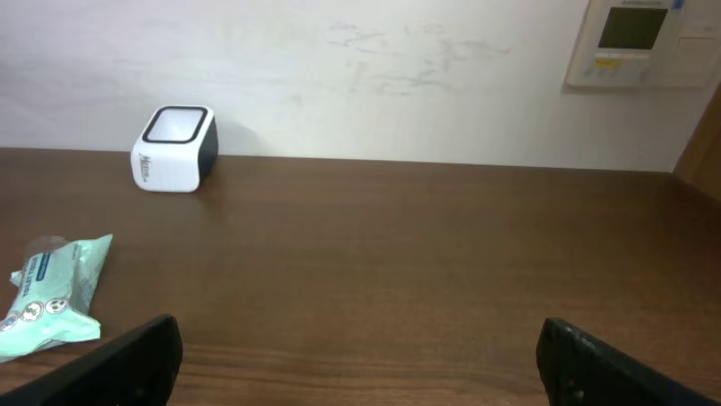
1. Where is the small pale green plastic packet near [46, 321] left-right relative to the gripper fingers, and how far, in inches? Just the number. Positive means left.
9.1
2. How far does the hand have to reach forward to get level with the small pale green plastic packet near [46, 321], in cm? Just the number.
13.3
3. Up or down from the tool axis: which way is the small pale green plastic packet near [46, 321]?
down
